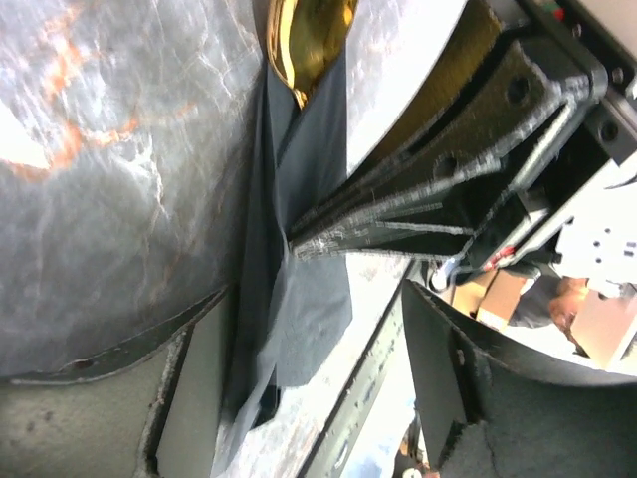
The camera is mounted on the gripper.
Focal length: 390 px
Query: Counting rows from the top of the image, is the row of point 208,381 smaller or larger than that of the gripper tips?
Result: larger
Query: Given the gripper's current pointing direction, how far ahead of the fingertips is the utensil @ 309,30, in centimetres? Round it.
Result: 7
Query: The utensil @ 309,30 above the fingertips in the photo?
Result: yes
